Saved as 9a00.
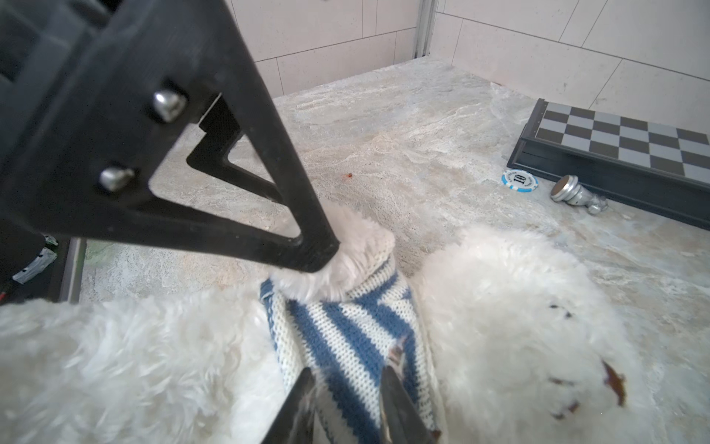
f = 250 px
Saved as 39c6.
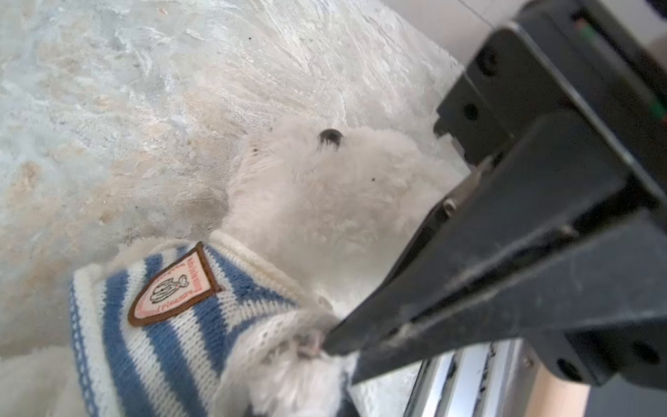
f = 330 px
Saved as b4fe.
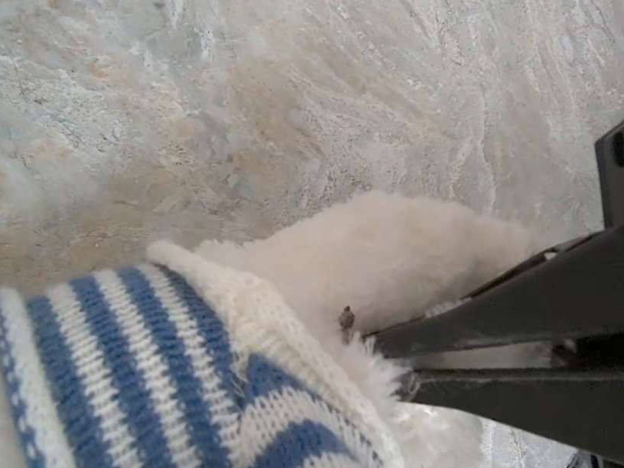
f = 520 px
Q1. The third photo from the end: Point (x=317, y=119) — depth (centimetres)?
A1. 44.2 cm

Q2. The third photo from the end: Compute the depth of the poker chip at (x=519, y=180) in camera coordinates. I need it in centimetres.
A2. 31.7 cm

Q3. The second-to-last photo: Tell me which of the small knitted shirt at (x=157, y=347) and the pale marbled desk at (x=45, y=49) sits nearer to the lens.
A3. the small knitted shirt

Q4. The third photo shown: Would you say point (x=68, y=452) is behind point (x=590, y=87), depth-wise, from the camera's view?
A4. no

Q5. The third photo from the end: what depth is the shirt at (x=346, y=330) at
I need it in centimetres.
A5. 10.8 cm

